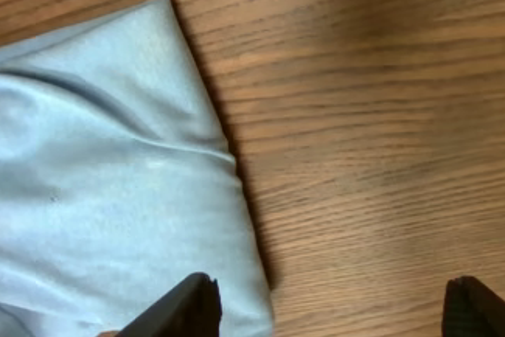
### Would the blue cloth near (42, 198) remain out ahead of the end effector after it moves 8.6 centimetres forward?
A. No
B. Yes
B.

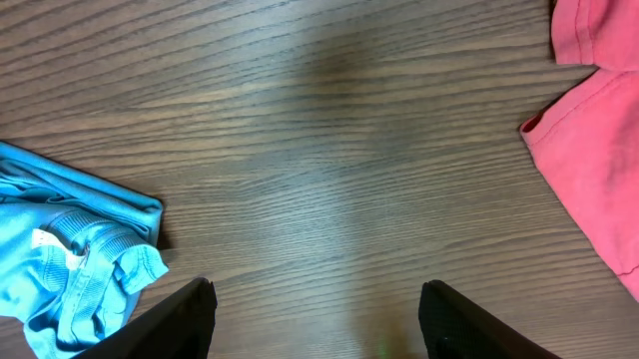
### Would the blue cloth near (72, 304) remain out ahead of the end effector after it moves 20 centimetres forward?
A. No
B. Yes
A.

